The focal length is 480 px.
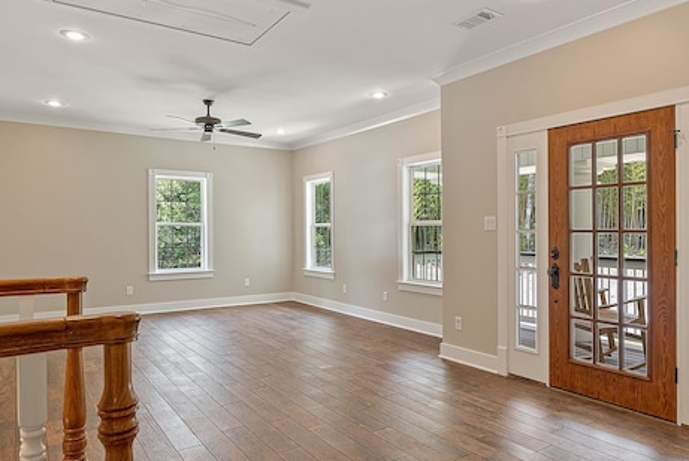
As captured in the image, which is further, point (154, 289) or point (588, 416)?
point (154, 289)

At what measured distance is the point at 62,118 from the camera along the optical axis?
262 inches

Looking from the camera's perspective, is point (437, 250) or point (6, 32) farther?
point (437, 250)

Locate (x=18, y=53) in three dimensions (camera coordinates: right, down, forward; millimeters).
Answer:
(-2803, -1527, 4209)

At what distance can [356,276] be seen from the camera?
712cm

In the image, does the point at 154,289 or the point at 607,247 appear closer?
the point at 607,247

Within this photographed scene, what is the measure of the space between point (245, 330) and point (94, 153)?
3425 millimetres

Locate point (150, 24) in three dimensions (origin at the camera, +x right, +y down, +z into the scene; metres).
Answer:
(-1.43, -1.52, 3.58)

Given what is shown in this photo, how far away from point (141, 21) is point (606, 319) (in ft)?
13.2

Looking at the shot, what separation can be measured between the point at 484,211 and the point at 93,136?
18.6ft

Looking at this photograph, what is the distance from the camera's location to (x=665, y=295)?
312 cm

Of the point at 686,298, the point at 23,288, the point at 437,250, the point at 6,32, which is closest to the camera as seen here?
the point at 23,288

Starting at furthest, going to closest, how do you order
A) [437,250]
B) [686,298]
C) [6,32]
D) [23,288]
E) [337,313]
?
[337,313] → [437,250] → [6,32] → [686,298] → [23,288]

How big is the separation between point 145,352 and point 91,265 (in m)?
2.50

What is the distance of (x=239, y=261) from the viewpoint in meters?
8.19

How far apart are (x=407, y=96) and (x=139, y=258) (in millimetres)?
4630

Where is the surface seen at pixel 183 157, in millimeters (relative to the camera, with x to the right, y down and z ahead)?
(-2551, -1150, 7670)

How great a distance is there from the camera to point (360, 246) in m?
7.05

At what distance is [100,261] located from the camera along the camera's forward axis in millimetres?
7006

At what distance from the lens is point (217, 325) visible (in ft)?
21.3

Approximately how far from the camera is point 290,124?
23.2 feet

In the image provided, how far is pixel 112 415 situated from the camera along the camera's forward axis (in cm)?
107

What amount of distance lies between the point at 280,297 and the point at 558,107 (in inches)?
236
